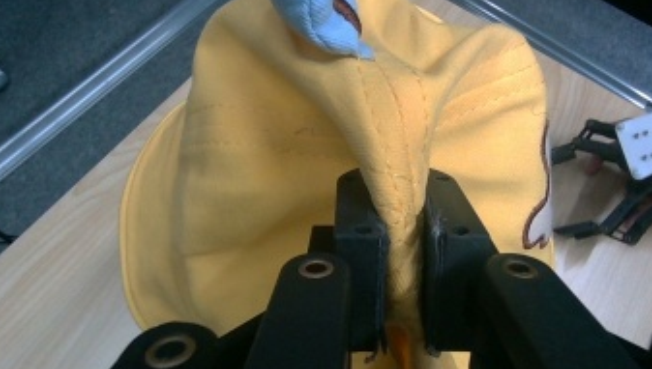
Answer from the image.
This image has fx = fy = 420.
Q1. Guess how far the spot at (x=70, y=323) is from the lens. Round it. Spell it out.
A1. Forty-one centimetres

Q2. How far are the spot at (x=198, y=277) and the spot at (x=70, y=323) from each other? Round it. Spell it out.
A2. Thirty-three centimetres

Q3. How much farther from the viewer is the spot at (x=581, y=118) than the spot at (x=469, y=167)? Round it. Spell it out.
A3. Thirty-five centimetres

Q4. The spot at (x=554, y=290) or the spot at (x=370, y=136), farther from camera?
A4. The spot at (x=370, y=136)

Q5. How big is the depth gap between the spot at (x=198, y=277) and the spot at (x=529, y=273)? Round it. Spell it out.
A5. Nine centimetres

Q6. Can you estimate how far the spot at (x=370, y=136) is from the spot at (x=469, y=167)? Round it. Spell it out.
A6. Six centimetres

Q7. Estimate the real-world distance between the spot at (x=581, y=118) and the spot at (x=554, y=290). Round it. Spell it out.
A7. Fifty-one centimetres

